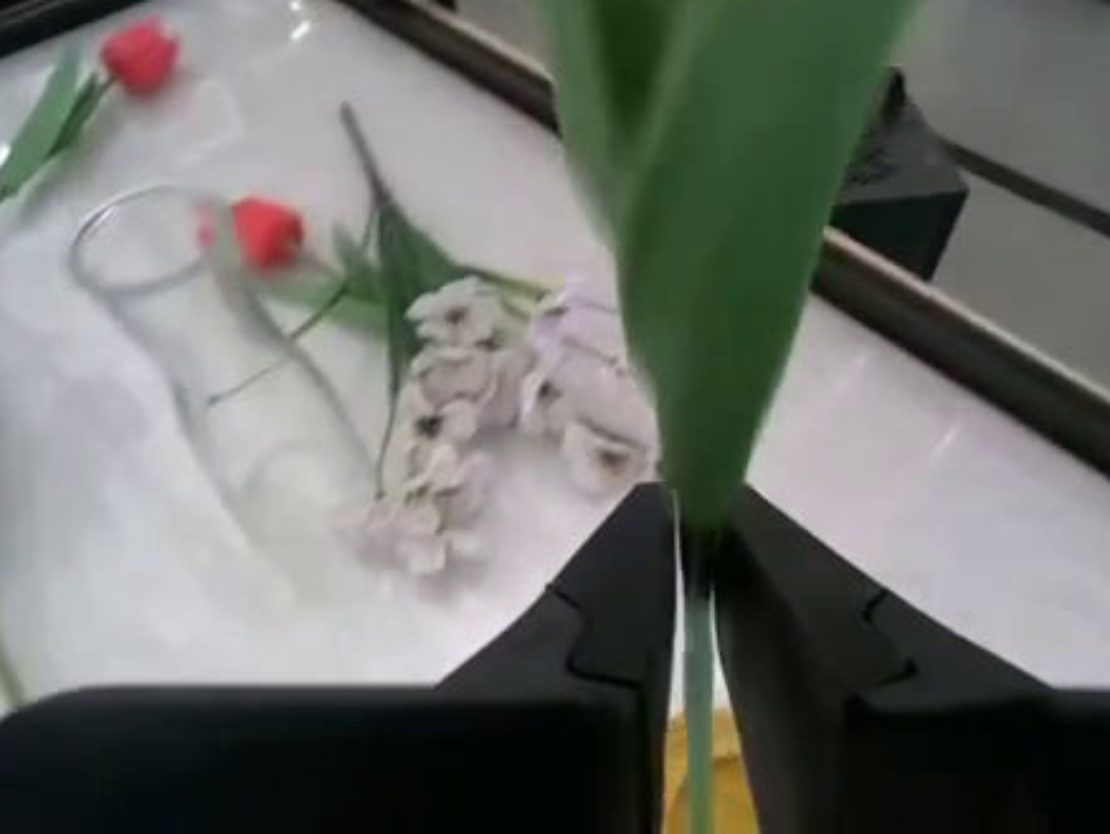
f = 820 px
Scanning the photo from its right edge to its left, does the centre come after or before the broad green leaf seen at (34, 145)?
(A) before
(B) after
A
Sorting detections by x descending, would the broad green leaf come after or before an object sitting exactly at the image centre?
(A) before
(B) after
B
